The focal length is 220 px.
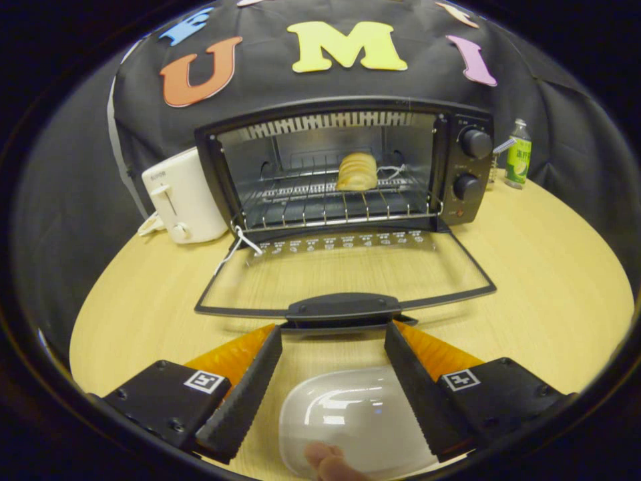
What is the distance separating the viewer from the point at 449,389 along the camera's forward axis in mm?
52

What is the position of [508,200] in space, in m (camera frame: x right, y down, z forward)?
(0.400, -0.107, 0.332)

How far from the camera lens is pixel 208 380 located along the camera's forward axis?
62 mm

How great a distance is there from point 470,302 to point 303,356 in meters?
0.171

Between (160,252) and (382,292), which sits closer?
(382,292)

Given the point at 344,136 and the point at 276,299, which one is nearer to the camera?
the point at 276,299

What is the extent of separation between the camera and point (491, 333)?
0.453 feet

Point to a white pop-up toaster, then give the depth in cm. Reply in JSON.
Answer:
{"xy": [183, 195], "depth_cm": 26.0}

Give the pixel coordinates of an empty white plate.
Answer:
(355,417)

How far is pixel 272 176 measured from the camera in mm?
378

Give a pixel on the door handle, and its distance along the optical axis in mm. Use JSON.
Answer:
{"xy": [344, 307], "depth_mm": 146}

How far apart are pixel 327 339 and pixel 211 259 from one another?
211 mm

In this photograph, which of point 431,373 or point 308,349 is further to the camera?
point 308,349

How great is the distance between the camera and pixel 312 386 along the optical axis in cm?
13.0

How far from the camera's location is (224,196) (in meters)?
0.236

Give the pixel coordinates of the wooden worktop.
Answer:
(555,267)

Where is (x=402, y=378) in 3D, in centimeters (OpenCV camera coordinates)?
(4.5, 8.9, 9.3)

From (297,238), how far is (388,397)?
0.230 metres

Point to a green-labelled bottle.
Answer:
(518, 155)

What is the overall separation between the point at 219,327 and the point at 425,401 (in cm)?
19.7

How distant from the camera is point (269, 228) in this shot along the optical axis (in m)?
0.254

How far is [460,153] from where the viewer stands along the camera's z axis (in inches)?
7.17
